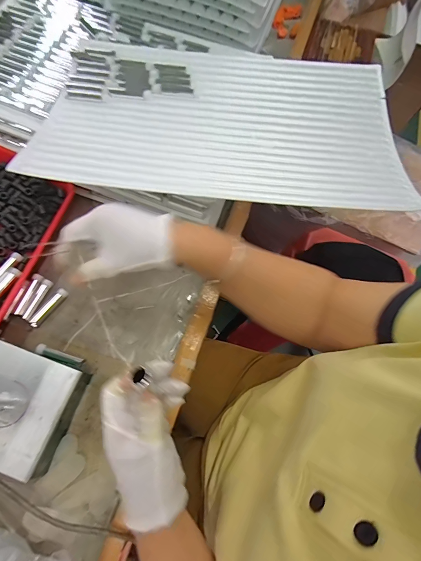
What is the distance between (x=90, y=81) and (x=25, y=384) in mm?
449

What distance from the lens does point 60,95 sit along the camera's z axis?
45.1 centimetres

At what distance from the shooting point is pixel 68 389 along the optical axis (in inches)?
13.52

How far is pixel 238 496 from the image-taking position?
29.8 centimetres

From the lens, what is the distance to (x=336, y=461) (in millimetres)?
206

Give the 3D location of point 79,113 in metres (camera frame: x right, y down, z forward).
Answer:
(-0.193, -0.245, 0.439)

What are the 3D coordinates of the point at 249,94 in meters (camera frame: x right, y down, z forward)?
(0.061, -0.295, 0.490)

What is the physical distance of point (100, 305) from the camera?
0.439m

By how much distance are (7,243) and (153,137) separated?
10.42 inches

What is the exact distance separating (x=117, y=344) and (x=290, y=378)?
237 mm

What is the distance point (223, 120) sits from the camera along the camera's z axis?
461 mm

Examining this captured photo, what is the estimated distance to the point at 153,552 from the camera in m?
0.258

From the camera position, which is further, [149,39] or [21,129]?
[149,39]

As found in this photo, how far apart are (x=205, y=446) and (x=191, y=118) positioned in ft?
1.640

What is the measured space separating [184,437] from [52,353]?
0.269 m

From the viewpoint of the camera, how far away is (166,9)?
1.975 feet

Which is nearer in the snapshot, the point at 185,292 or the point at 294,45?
the point at 185,292

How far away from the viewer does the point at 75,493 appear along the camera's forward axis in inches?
13.36

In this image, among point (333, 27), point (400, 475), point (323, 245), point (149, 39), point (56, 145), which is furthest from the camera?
point (333, 27)

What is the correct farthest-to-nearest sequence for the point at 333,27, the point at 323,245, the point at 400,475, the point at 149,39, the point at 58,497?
the point at 333,27 → the point at 323,245 → the point at 149,39 → the point at 58,497 → the point at 400,475

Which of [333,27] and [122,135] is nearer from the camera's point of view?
[122,135]

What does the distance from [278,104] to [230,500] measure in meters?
0.538

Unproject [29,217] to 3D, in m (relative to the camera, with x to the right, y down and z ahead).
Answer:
(-0.281, -0.098, 0.457)
